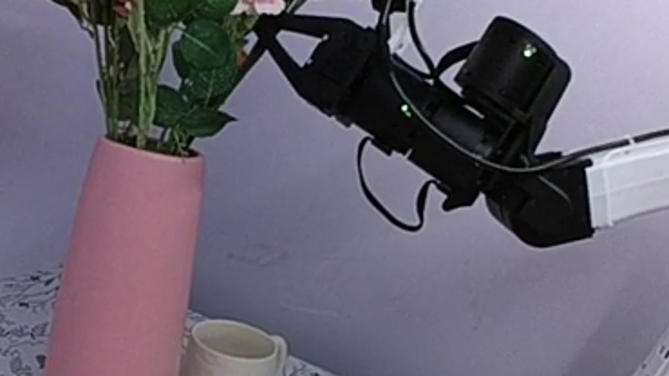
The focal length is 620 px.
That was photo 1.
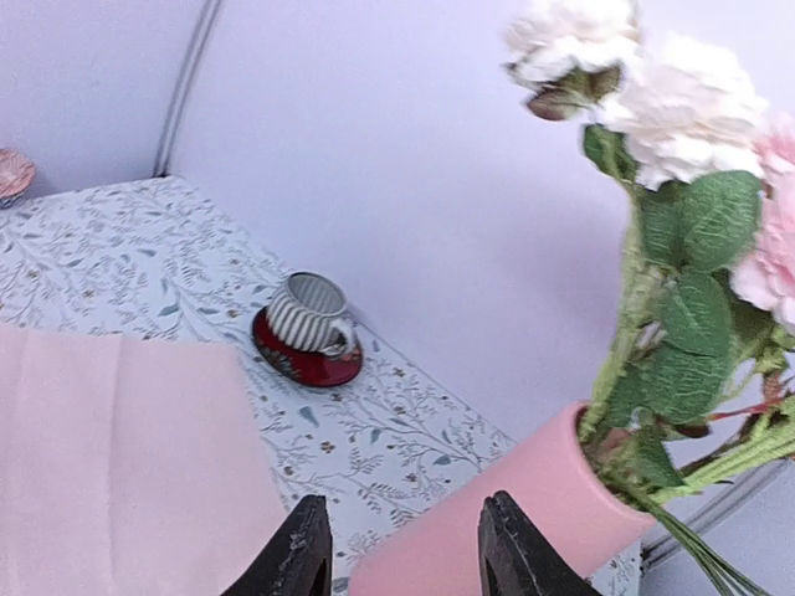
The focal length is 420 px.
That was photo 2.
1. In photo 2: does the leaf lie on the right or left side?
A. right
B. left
A. right
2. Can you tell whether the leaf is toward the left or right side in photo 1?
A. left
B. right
A. left
